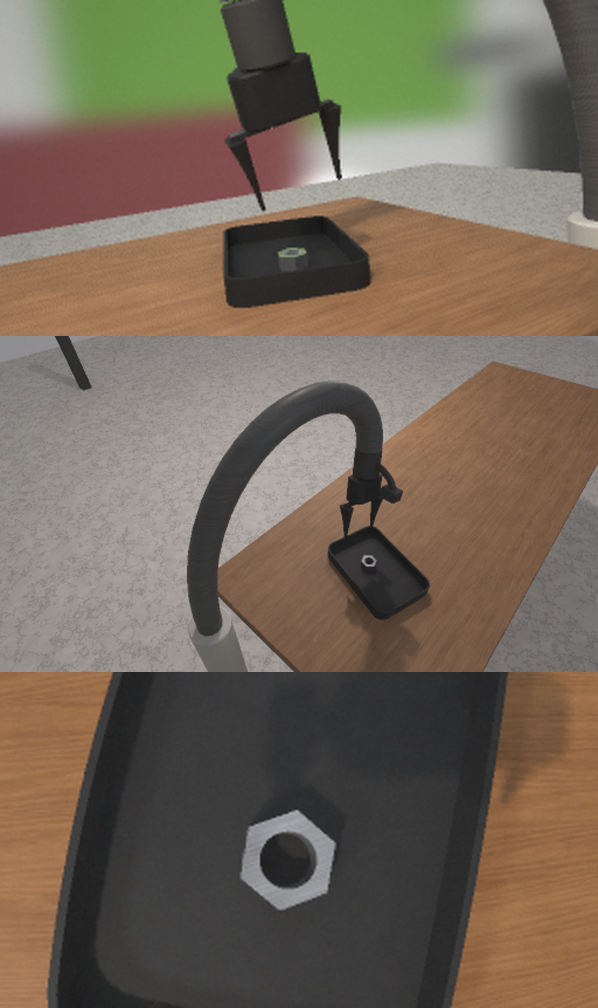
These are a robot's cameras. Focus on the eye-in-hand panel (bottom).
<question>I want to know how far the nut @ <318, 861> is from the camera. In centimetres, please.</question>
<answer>19.3 centimetres</answer>
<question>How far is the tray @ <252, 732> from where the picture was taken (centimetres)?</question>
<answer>20.8 centimetres</answer>
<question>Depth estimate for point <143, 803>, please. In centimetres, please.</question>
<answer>20.2 centimetres</answer>
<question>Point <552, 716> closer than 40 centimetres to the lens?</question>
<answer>Yes</answer>
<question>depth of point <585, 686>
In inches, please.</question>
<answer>9.2 inches</answer>
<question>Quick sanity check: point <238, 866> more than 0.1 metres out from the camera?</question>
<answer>Yes</answer>
